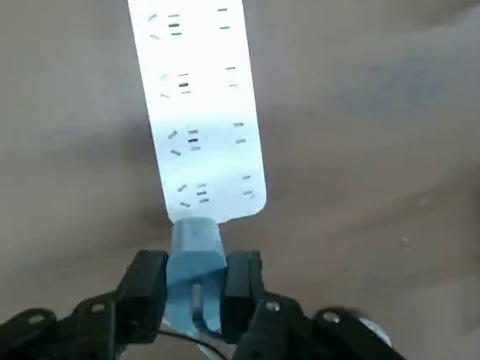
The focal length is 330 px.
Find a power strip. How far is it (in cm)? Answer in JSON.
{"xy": [196, 93], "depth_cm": 24.2}
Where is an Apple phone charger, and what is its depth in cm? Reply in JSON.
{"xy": [196, 256], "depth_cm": 13.4}
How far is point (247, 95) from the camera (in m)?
0.247
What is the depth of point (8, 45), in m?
0.235
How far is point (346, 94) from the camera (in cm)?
28.0
